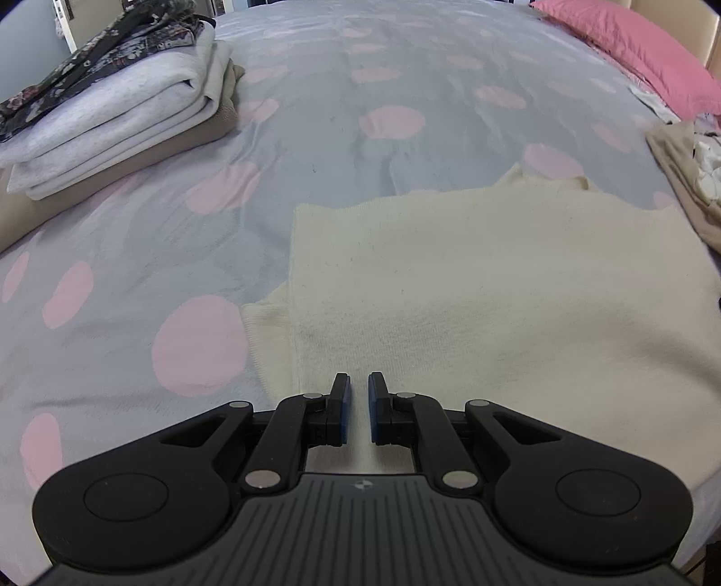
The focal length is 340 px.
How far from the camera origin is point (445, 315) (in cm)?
17.2

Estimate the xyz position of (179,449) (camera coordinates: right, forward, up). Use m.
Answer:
(-0.042, 0.064, -0.034)

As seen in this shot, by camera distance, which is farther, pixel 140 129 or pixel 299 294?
pixel 140 129

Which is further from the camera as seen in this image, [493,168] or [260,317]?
[493,168]

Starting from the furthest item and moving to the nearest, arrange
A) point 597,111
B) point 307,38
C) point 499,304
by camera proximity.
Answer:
point 307,38
point 597,111
point 499,304

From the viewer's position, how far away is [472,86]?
0.377 meters

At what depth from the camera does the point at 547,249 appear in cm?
18.8

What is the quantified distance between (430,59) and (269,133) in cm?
32.4

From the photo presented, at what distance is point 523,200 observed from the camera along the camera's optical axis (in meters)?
0.206

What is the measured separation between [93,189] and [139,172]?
67mm

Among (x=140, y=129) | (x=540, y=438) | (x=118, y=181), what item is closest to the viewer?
(x=540, y=438)

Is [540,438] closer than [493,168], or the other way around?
[540,438]

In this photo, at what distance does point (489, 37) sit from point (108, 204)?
804 mm

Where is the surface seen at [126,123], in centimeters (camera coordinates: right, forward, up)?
(-22.5, 22.8, 17.1)

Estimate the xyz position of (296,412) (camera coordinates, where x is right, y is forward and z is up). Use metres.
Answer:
(-0.019, 0.092, -0.032)

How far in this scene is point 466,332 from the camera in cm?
16.9

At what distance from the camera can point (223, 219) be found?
25.2 cm

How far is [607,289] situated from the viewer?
171 millimetres

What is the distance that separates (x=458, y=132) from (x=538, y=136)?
0.340ft

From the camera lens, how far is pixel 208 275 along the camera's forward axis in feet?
0.738

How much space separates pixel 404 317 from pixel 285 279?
0.295 ft

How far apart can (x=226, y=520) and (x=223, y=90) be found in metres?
0.388

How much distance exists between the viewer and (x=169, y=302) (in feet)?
0.706
